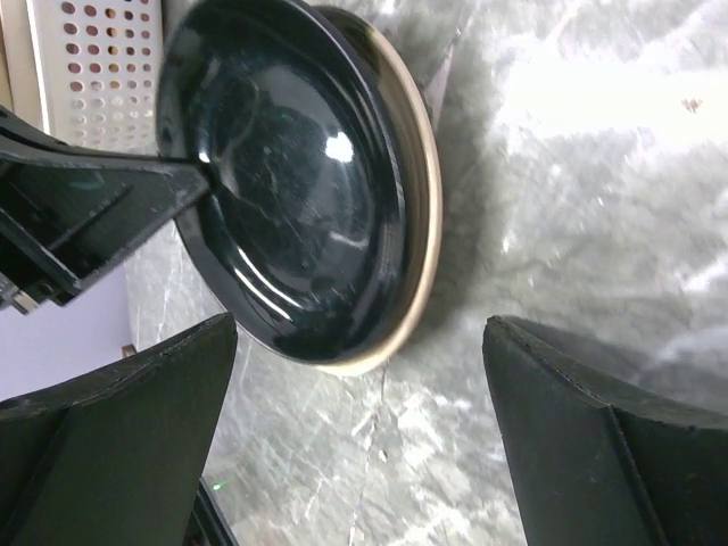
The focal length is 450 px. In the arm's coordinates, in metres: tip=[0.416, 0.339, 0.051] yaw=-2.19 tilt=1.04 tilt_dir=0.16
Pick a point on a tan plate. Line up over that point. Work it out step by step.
Tan plate: pixel (398, 88)
Spot straight below the gripper: (384, 318)
Offset right in the picture ≈ 0.005 m
Offset up in the picture ≈ 0.075 m
Picture right, in the arm's axes = (cos(yaw), sin(yaw)) = (cos(-2.19), sin(-2.19)) = (-0.580, -0.814)
Picture up, in the arm's axes = (-sin(yaw), cos(yaw)) = (0.814, -0.580)
Move = offset right · picture right + offset up · picture up = 0.005 · (-0.580, -0.814) + 0.075 · (0.814, -0.580) = (0.058, -0.048) m
Goal = tip + move = (0.416, 0.339) + (0.058, -0.048) = (0.474, 0.291) m
Length of the move = √(0.058² + (-0.048)²) = 0.075 m
Lined up already (within 0.02 m)? 0.075 ≥ 0.02, so no
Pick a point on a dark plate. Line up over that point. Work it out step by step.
Dark plate: pixel (269, 99)
Spot straight below the gripper: (384, 318)
Offset right in the picture ≈ -0.060 m
Offset up in the picture ≈ 0.079 m
Picture right, in the arm's axes = (cos(yaw), sin(yaw)) = (cos(-2.19), sin(-2.19)) = (-0.580, -0.814)
Picture up, in the arm's axes = (-sin(yaw), cos(yaw)) = (0.814, -0.580)
Move = offset right · picture right + offset up · picture up = -0.060 · (-0.580, -0.814) + 0.079 · (0.814, -0.580) = (0.099, 0.003) m
Goal = tip + move = (0.416, 0.339) + (0.099, 0.003) = (0.515, 0.342) m
Length of the move = √(0.099² + 0.003²) = 0.099 m
Lined up already (within 0.02 m)? 0.099 ≥ 0.02, so no
